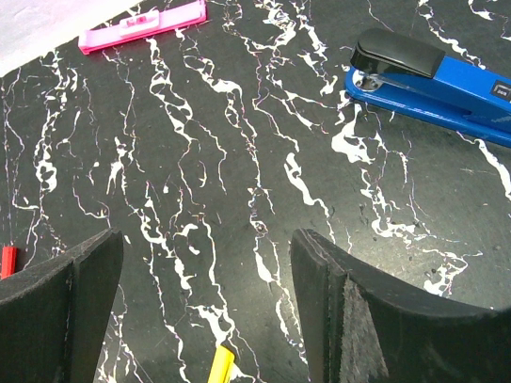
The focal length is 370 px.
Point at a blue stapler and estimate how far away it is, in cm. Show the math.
Position in the image: (402, 74)
Opposite edges: (432, 122), (453, 59)
Size in pixels = sqrt((453 - 432)^2 + (122 - 59)^2) = 66 px
True size ≈ 5.1 cm
Distance from the camera = focal length * true size / size in pixels = 370 * 5.1 / 66 = 28.6 cm
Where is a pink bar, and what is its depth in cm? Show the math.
Position in the image: (141, 25)
Opposite edges: (78, 44), (205, 8)
Size in pixels = sqrt((205 - 78)^2 + (44 - 8)^2) = 132 px
True size ≈ 16.0 cm
Distance from the camera = focal length * true size / size in pixels = 370 * 16.0 / 132 = 44.8 cm
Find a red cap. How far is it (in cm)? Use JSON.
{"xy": [9, 251], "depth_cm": 37.3}
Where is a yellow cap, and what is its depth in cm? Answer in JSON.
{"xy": [218, 382], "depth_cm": 27.9}
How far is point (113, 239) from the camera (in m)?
0.134
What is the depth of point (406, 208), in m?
0.291
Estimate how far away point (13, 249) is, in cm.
37.4
